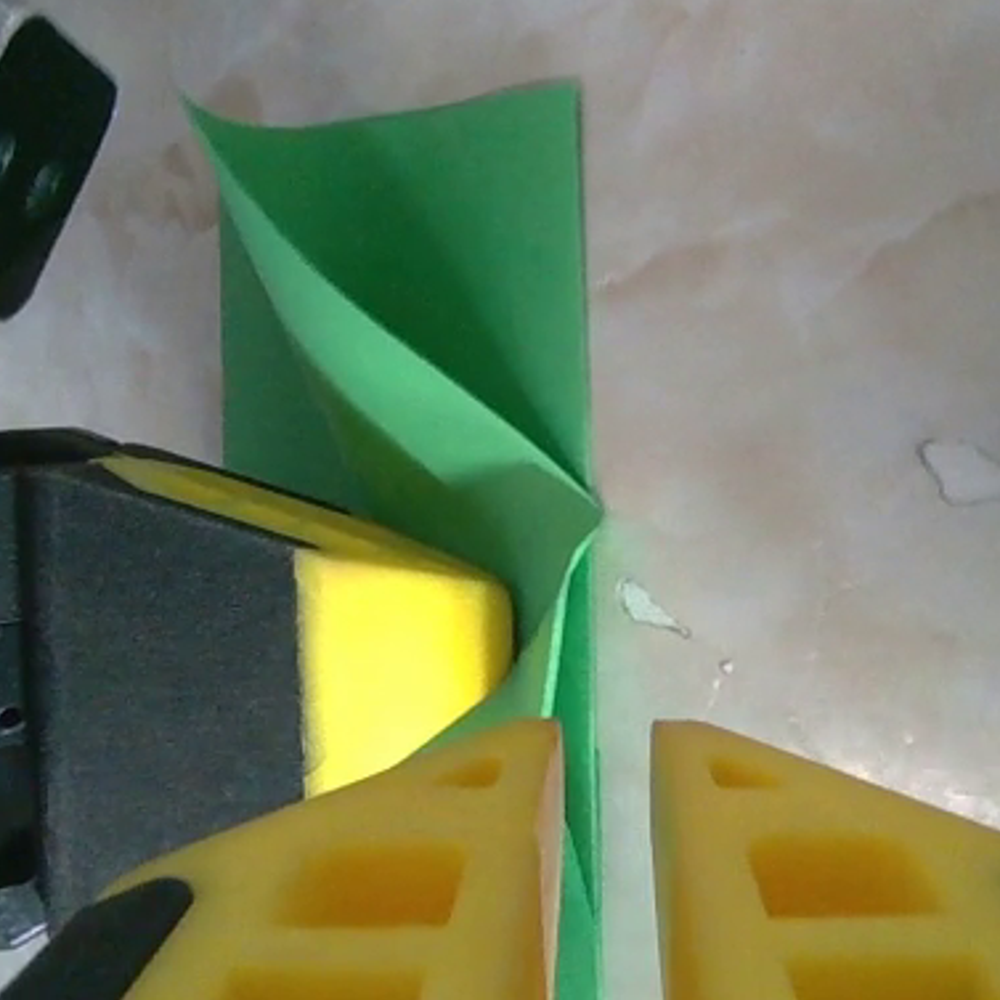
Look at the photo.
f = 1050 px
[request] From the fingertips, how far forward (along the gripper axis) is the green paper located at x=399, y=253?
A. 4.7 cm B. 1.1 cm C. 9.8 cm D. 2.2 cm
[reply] C.
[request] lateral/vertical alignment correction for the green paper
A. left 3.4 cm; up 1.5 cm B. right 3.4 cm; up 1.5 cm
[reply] A.
